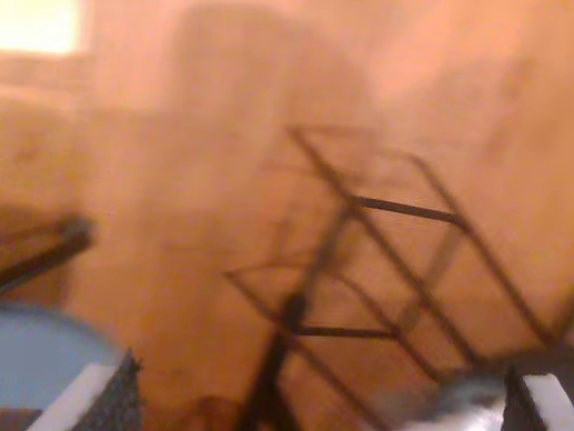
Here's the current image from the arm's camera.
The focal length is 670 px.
Q: From the camera, how far is the spot at x=502, y=277? No need to be exact.
A: 80 centimetres
Q: What's the distance between the wooden floor at x=531, y=81 and the spot at x=502, y=277? No need to be exact.
A: 27 centimetres
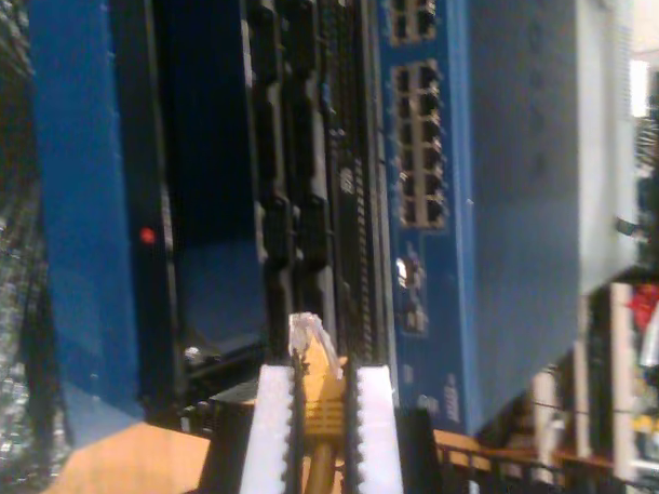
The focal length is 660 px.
Q: From the camera, how far is the blue switch at x=496, y=158? No need to be exact.
A: 38 centimetres
Q: What's the distance between the spot at x=573, y=476 and the blue switch at x=496, y=158? No need to be exact.
A: 17 centimetres
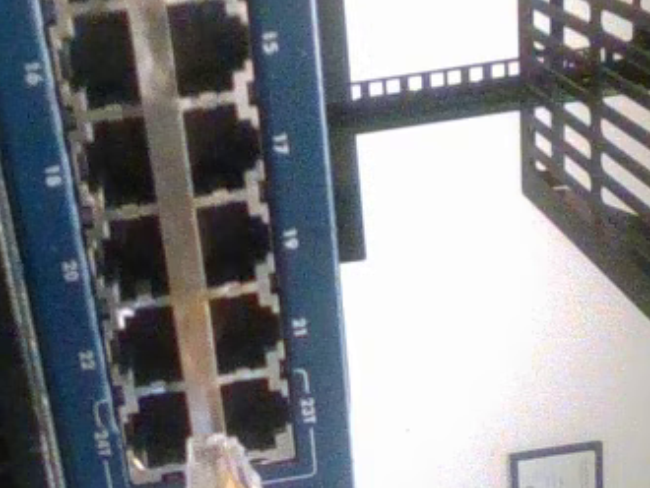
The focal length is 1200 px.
Q: From the camera, how far is the port block at x=180, y=189? No need to be exact.
A: 17 centimetres
Q: What's the distance between the spot at x=501, y=197 and the port block at x=180, y=189? No need to be exact.
A: 290 centimetres
